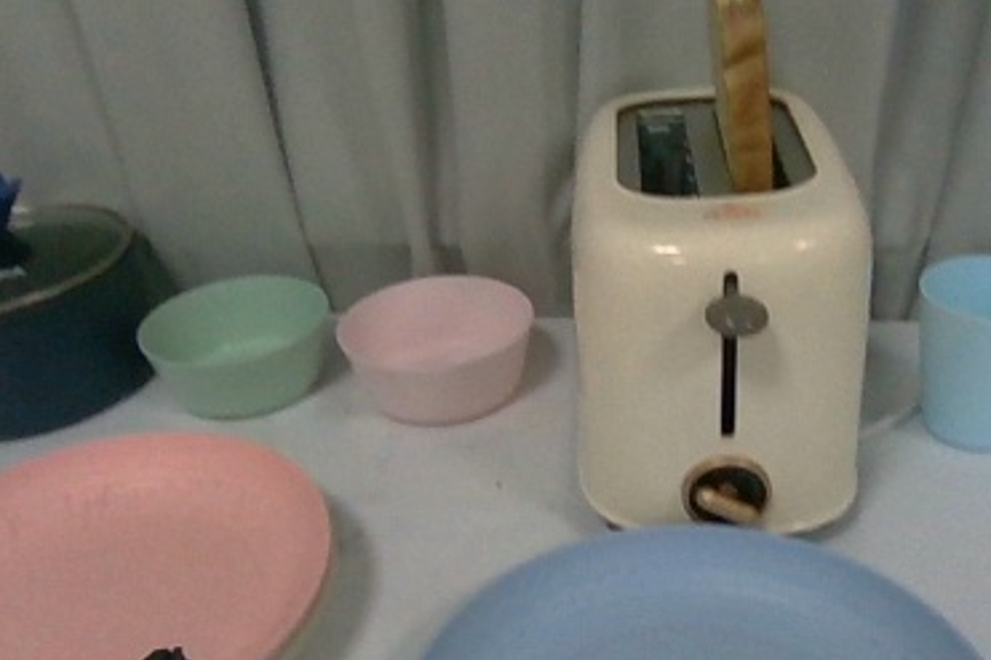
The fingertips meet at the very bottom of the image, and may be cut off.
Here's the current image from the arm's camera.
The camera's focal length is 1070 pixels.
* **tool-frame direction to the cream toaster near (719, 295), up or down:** down
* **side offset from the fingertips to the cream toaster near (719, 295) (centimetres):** 8 right
